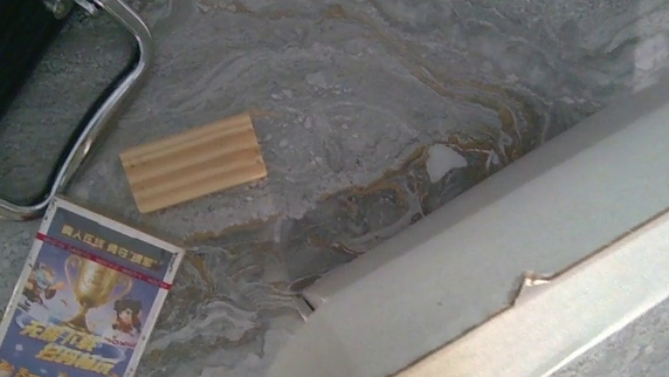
(1) Which side of the ribbed wooden block at (192, 162), right or left as the camera sees it, would you poke so that it slides closer to the small printed card at (84, 312)?
A: right
B: left
Solution: A: right
(2) Sorting the small printed card at (84, 312) and the ribbed wooden block at (192, 162) by pixel row counted from the top, smallest first, which ends up first in the list: the small printed card at (84, 312) or the ribbed wooden block at (192, 162)?
A: the small printed card
B: the ribbed wooden block
Solution: B: the ribbed wooden block
(3) A person stands across from the camera looking straight at it. To that person, is the ribbed wooden block at (192, 162) on the left or right side of the small printed card at (84, 312)?
A: left
B: right
Solution: A: left
(4) Would the small printed card at (84, 312) have a bigger row number than the ribbed wooden block at (192, 162) in an image array where row 0 is the top?
A: no
B: yes
Solution: B: yes
